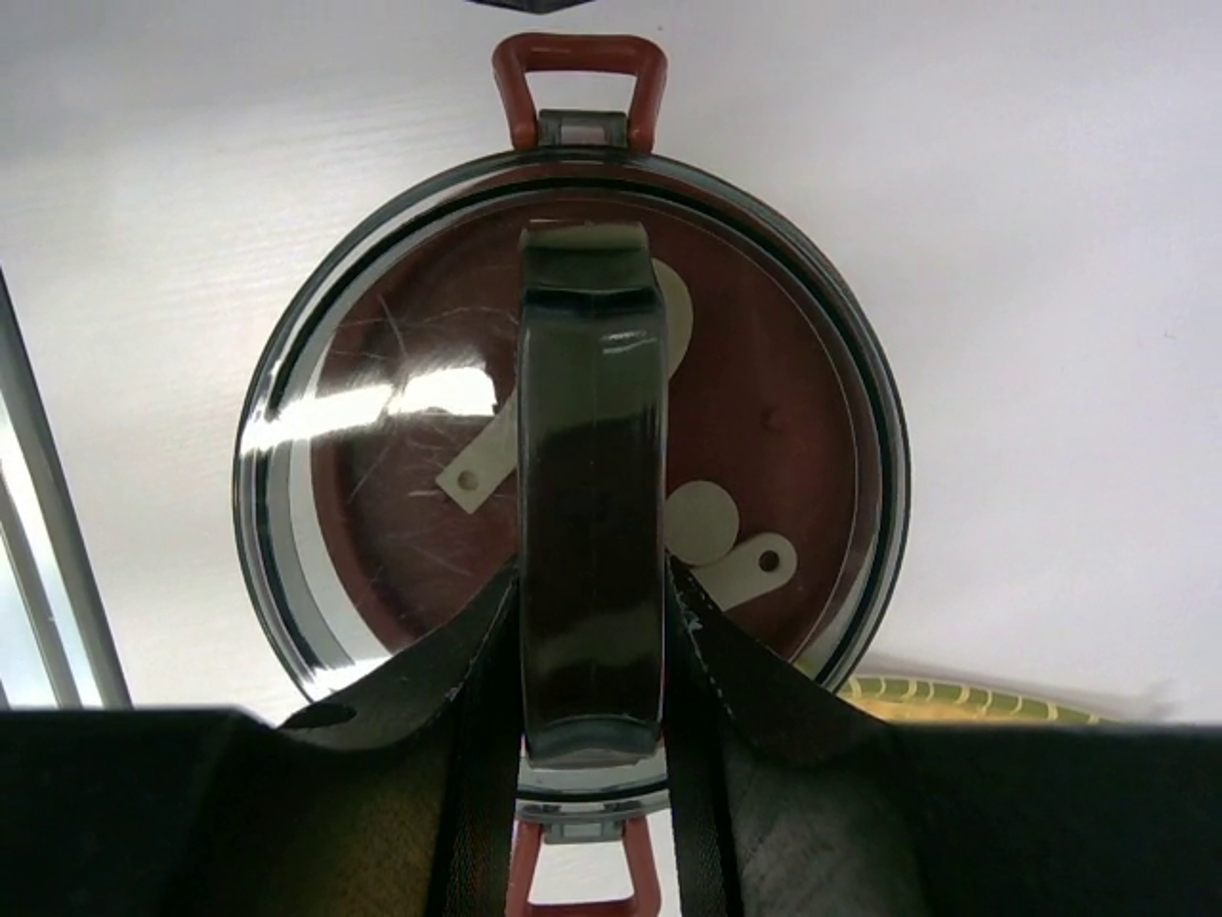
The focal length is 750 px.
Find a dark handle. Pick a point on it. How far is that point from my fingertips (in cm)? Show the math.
Where the fingertips would meet: pixel (592, 566), depth ≈ 14.9 cm
Dark handle: pixel (592, 348), depth ≈ 11.1 cm
Ahead = object depth − fingertip depth = 11.1 − 14.9 = -3.8 cm
Right of the fingertips ≈ 0.1 cm
Down from the fingertips ≈ -3.7 cm
Total distance = √(ahead² + right² + down²) = √((-3.8)² + 0.1² + (-3.7)²) = 5.3 cm
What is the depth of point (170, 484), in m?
0.33
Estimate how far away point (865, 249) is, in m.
0.35
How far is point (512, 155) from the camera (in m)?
0.15
